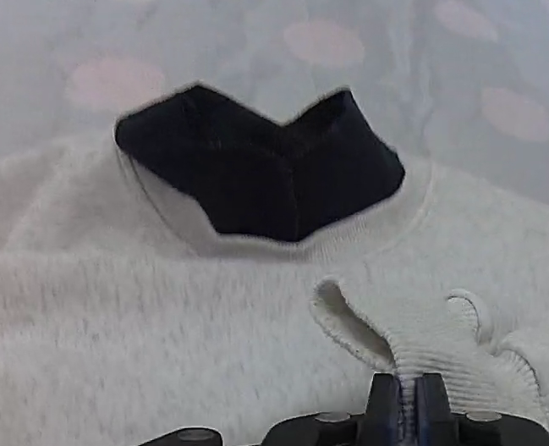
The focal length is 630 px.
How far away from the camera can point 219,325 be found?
0.307 metres

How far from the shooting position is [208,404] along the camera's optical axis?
0.264m

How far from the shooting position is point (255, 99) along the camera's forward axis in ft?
1.512

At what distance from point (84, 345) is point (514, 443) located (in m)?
0.234

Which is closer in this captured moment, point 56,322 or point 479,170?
point 56,322

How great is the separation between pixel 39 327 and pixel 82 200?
0.073 metres

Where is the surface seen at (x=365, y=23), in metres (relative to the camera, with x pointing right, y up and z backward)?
(0.080, 0.187, -0.566)

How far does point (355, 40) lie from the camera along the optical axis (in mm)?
542

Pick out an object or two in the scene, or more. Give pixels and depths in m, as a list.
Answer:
- cream sweatshirt (68,316): 0.295 m

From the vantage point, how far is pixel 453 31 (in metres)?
0.587

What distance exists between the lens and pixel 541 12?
0.670 meters

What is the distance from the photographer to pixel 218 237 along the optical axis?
12.91 inches

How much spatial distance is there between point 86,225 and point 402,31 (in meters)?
0.370

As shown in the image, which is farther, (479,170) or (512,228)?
(479,170)

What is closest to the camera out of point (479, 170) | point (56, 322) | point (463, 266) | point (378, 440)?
point (378, 440)

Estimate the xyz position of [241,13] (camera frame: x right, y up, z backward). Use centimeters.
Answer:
(-3.4, 18.3, -53.8)

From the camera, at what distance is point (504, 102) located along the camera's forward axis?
0.521 meters
